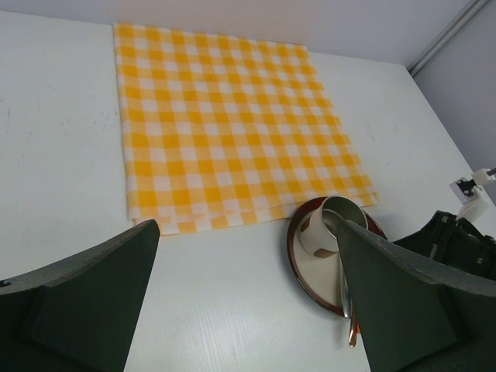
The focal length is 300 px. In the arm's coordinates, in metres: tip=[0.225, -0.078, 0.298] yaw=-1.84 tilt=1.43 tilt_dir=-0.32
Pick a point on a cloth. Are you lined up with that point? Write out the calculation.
Cloth: pixel (235, 139)
Where the gripper would land if it went straight down: (168, 314)
Error right in the picture ≈ 0.079 m
Error up in the picture ≈ 0.300 m
Picture right, in the arm's axes = (cos(yaw), sin(yaw)) = (cos(-1.84), sin(-1.84)) = (-0.266, -0.964)
Picture up, in the arm's axes = (-sin(yaw), cos(yaw)) = (0.964, -0.266)
Move = error right × picture right + error up × picture up = 0.079 × (-0.266, -0.964) + 0.300 × (0.964, -0.266) = (0.268, -0.156) m
New position = tip + move = (0.225, -0.078) + (0.268, -0.156) = (0.493, -0.234) m
Distance to move = √(0.268² + (-0.156)²) = 0.310 m
Lined up (within 0.02 m)? 0.310 ≥ 0.02, so no
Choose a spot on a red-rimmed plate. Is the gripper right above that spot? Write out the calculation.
Red-rimmed plate: pixel (318, 274)
Where the gripper would land if it went straight down: (168, 314)
Error right in the picture ≈ 0.217 m
Error up in the picture ≈ 0.066 m
Picture right, in the arm's axes = (cos(yaw), sin(yaw)) = (cos(-1.84), sin(-1.84)) = (-0.266, -0.964)
Picture up, in the arm's axes = (-sin(yaw), cos(yaw)) = (0.964, -0.266)
Move = error right × picture right + error up × picture up = 0.217 × (-0.266, -0.964) + 0.066 × (0.964, -0.266) = (0.006, -0.227) m
New position = tip + move = (0.225, -0.078) + (0.006, -0.227) = (0.231, -0.305) m
Distance to move = √(0.006² + (-0.227)²) = 0.227 m
Lined up (within 0.02 m)? 0.227 ≥ 0.02, so no
